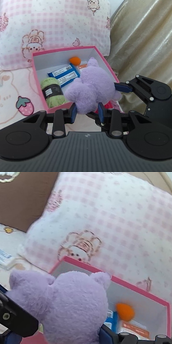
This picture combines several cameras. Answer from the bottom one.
From where this photo was taken, how far away is the spot at (83,229)? Reply in plain English.
Answer:
It's 0.461 metres away.
From where this photo was taken, how far away is the box at (166,312)? Reply in plain English.
Answer:
It's 0.351 metres away.
From where this photo was taken, how far away is the spot at (143,182)? Reply in plain English.
Answer:
It's 0.452 metres away.
From where this photo was taken, how far away is the brown pillow at (4,180)? Reply in plain English.
Answer:
It's 0.508 metres away.
From where this photo was taken, how far away is the spot at (74,320)? Reply in plain English.
Answer:
It's 0.114 metres away.
From where this photo was taken, how far away is the spot at (145,191)? Reply in plain English.
Answer:
It's 0.439 metres away.
From the camera's viewpoint, is the spot at (52,205) closer in than the spot at (152,198)? True or false?
Answer:
False
